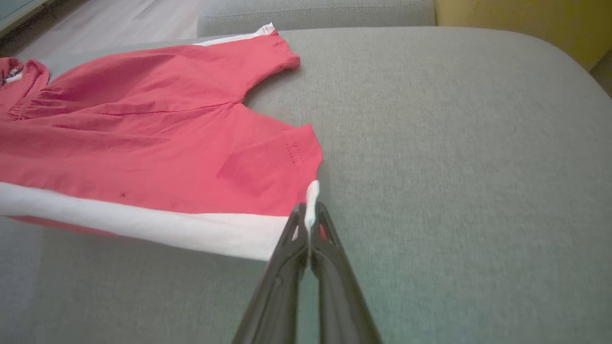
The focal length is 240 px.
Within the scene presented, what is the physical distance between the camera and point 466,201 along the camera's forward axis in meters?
0.19

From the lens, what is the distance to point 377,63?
0.29 meters

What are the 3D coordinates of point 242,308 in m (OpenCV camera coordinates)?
(-0.047, 0.086, 0.172)

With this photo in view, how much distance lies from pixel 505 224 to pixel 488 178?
0.04 meters

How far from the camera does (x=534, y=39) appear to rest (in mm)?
321

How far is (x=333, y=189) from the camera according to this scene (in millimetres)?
201

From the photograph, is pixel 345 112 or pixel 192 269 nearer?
pixel 192 269

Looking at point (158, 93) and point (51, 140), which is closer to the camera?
point (51, 140)

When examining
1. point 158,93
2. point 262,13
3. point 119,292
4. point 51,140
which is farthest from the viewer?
point 262,13

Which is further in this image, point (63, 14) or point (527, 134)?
point (63, 14)

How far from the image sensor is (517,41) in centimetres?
31.3

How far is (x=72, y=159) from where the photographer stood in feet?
0.68

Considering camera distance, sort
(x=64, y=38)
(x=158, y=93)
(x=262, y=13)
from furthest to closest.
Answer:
1. (x=64, y=38)
2. (x=262, y=13)
3. (x=158, y=93)

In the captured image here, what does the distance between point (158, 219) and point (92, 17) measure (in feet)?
7.70

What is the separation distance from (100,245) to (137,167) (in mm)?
76

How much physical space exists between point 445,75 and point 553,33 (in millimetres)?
352

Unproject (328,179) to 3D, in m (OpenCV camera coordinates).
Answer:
(0.019, -0.010, 0.206)

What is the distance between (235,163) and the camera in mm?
176

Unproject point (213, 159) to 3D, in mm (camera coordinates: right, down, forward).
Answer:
(-82, -28, 207)

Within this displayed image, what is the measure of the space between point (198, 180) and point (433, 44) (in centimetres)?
34.1

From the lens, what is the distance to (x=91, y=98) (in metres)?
0.26

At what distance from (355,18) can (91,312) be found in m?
0.62

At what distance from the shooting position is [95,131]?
229mm
